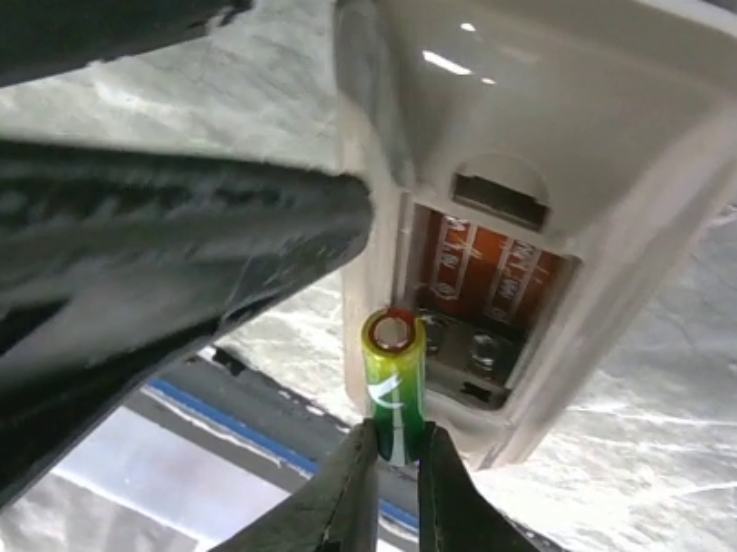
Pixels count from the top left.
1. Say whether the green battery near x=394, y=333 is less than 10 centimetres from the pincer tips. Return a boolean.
True
